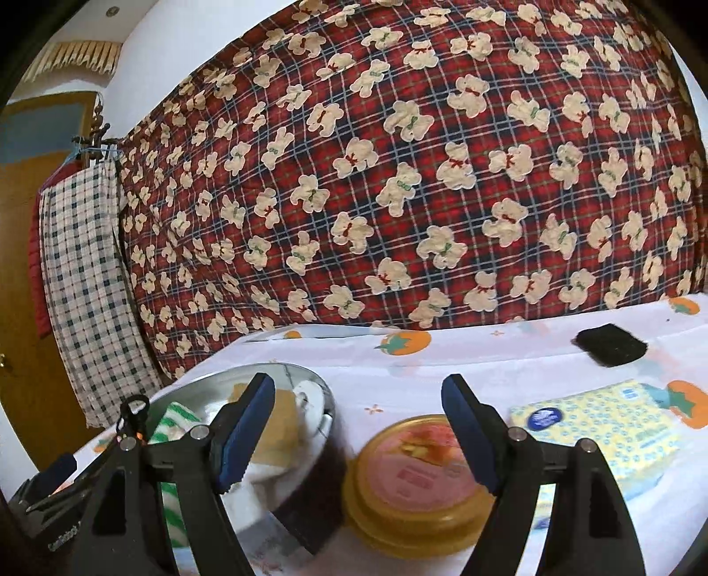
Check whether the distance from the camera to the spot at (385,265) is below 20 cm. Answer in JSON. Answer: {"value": false}
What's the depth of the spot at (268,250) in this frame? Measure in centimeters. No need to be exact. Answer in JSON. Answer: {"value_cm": 51}
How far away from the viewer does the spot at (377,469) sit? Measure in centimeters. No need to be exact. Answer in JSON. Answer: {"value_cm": 15}
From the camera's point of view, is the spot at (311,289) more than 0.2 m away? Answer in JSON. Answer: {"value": true}
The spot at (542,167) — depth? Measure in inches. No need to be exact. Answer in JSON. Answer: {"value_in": 12}
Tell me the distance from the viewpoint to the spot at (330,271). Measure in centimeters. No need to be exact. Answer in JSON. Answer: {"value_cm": 48}
